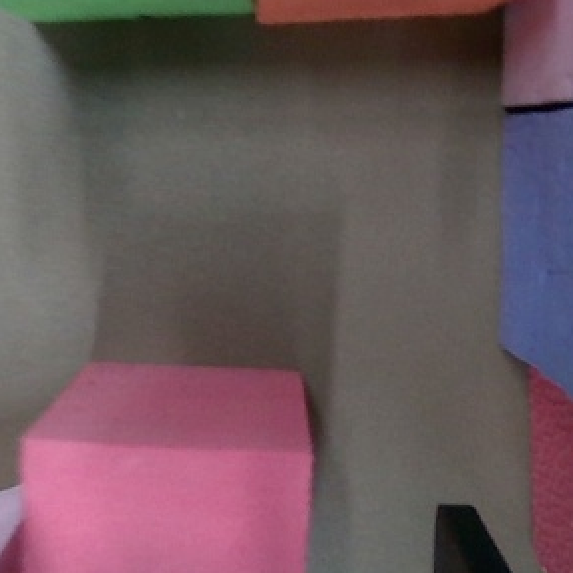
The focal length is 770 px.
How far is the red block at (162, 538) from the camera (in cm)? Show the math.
True span ≈ 5.9 cm
Edges: (17, 532), (307, 545)
Span in the image = √((307 − 17)² + (545 − 532)²) = 290 px
Distance from the camera = focal length × true span ÷ span in the image = 770 × 5.9 ÷ 290 = 15.7 cm
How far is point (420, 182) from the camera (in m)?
0.205
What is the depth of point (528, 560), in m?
0.219
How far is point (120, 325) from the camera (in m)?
0.211
